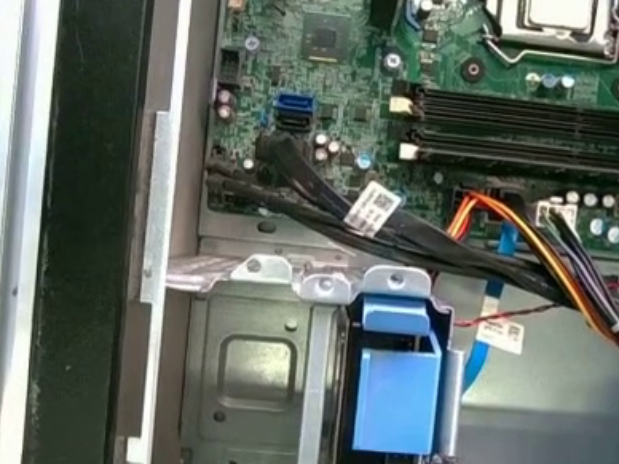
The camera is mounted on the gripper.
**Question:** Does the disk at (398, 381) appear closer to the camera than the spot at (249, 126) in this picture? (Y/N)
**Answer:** Y.

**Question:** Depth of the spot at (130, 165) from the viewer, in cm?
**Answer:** 14.4 cm.

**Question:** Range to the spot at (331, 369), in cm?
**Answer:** 16.4 cm.

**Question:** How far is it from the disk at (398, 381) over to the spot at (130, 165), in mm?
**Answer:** 83 mm.

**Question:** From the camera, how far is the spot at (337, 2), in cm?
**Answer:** 30.0 cm.

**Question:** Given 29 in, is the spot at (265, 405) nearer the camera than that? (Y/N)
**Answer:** Y.

